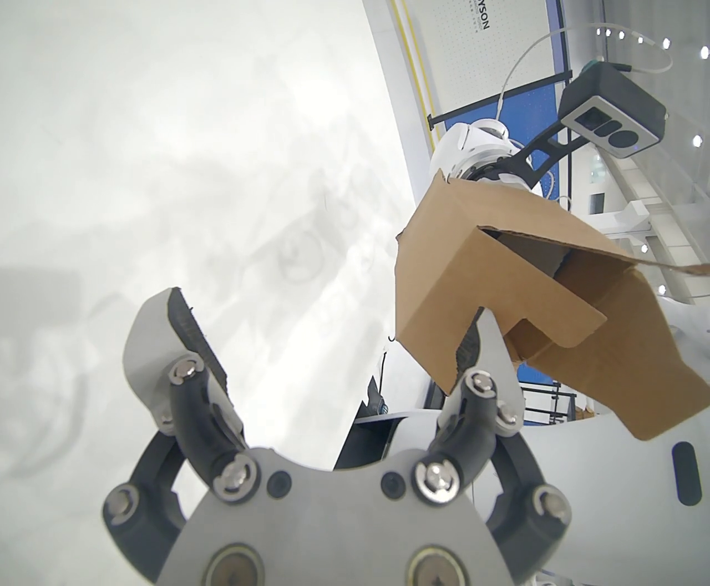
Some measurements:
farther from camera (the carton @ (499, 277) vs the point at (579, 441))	point at (579, 441)
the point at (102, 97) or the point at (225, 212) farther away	point at (225, 212)
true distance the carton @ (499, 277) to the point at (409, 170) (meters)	2.341
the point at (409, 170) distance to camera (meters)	2.159
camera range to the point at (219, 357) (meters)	0.239
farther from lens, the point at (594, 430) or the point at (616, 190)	point at (616, 190)
